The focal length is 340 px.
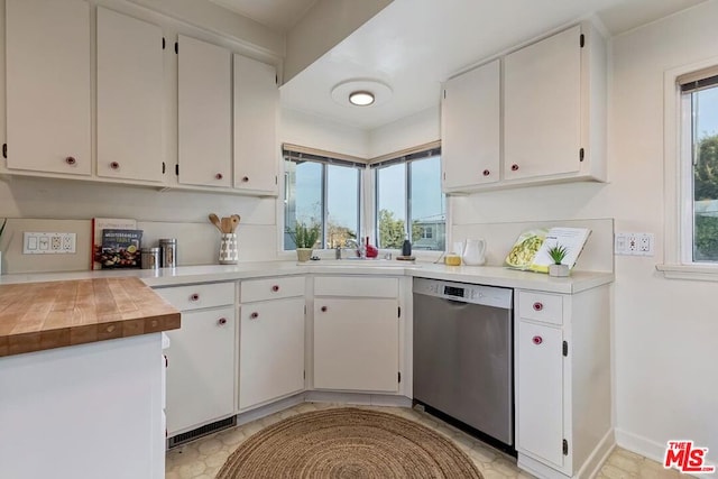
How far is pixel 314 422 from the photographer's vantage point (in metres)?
2.08

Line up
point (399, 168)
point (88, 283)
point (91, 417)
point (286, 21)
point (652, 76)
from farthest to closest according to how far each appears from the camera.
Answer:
point (399, 168) → point (286, 21) → point (652, 76) → point (88, 283) → point (91, 417)

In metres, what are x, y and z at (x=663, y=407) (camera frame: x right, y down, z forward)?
(1.57, 0.87, 1.77)

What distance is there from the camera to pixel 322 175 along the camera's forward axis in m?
3.19

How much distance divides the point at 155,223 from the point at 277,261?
0.87 m

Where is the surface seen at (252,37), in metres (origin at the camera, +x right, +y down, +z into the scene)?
(-0.73, -1.38, 2.34)

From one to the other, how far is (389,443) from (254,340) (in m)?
0.96

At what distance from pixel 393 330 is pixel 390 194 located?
1482mm

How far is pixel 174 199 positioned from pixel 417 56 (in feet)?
5.94

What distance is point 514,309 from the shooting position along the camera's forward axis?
1.69 m

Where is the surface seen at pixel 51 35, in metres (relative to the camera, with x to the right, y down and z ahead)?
(-1.51, -1.00, 1.68)

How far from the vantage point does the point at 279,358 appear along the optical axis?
2.15 metres

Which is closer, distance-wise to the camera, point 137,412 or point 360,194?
point 137,412

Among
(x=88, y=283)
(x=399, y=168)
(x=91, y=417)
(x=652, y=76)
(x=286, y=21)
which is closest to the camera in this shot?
(x=91, y=417)

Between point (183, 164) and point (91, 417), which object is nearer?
point (91, 417)

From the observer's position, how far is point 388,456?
5.80 ft

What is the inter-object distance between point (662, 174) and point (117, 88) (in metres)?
2.91

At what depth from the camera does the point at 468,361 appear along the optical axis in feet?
6.16

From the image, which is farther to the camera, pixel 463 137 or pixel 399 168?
pixel 399 168

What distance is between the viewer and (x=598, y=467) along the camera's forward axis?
1.68m

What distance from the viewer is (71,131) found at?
1737 mm

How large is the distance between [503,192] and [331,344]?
5.18 feet

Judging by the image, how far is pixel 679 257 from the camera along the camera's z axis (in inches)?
67.9
